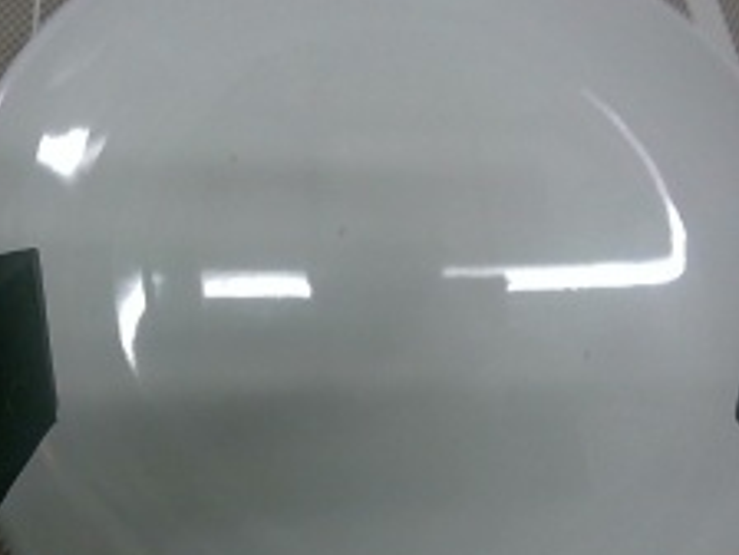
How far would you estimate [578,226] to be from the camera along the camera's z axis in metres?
0.184

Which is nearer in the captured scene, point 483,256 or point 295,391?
point 295,391

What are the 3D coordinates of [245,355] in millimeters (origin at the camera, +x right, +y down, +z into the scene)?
(-27, 17, 155)

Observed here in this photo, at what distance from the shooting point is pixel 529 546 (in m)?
0.152

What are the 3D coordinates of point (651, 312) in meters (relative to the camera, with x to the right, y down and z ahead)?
(0.068, 0.008, 0.178)

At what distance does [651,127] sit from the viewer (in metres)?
0.195

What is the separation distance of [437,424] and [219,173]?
0.249ft

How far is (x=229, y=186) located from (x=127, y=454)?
0.064 m

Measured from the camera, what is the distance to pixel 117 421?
14.1 centimetres

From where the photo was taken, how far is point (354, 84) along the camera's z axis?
0.183 m

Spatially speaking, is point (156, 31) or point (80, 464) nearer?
point (80, 464)

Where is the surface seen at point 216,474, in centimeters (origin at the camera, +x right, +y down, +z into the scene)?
(-3.1, 4.0, 14.4)

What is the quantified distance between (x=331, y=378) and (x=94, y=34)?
0.314 feet

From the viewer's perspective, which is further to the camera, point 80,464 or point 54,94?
point 54,94

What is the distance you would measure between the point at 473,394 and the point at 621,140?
8.3 centimetres

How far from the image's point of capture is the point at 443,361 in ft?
0.539

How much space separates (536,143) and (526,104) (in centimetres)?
1.2

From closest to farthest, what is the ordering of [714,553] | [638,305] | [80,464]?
[80,464] → [714,553] → [638,305]

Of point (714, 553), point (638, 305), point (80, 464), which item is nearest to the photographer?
point (80, 464)

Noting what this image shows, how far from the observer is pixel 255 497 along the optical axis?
0.144 metres

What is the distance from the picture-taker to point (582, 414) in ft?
0.544

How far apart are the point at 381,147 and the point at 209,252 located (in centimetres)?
5.1

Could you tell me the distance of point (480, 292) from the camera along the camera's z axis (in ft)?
0.565
